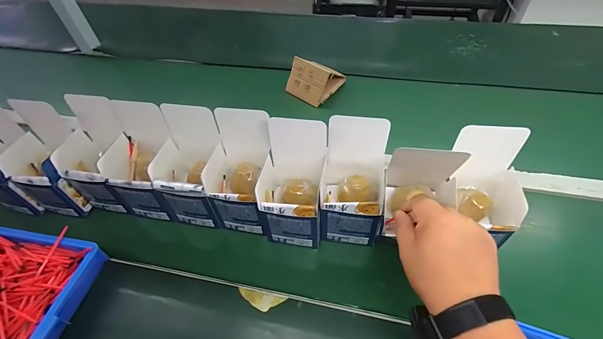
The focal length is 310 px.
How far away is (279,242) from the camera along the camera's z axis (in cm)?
48.3

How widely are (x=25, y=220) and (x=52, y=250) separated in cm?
16.8

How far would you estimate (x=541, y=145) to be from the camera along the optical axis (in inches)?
44.52

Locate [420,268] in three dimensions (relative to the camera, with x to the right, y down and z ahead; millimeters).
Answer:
(117, 98, 304)

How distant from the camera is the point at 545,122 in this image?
3.591 feet

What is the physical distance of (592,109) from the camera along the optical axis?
102.9 centimetres

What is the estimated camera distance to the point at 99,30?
91.3 cm

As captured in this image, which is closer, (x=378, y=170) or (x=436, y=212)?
(x=436, y=212)

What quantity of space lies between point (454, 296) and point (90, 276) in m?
0.47

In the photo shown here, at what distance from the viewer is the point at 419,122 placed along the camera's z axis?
0.80 meters

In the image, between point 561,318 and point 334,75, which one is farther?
point 561,318

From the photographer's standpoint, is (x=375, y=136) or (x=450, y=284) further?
(x=375, y=136)

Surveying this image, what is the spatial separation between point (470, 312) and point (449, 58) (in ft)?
2.34

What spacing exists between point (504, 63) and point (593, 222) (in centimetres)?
77.3

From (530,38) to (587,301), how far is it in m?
0.87

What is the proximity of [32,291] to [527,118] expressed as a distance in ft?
4.66

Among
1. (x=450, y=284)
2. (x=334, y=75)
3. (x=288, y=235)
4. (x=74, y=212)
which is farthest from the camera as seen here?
(x=334, y=75)

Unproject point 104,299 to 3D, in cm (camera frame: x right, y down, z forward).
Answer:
(-29.0, 19.1, 45.1)

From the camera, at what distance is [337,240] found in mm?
478

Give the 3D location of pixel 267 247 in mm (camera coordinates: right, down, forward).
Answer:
(-55, 125, 491)

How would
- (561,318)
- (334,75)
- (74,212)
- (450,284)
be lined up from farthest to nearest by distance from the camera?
(561,318)
(334,75)
(74,212)
(450,284)

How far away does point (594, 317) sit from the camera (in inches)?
38.05

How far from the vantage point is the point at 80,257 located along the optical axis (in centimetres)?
43.8
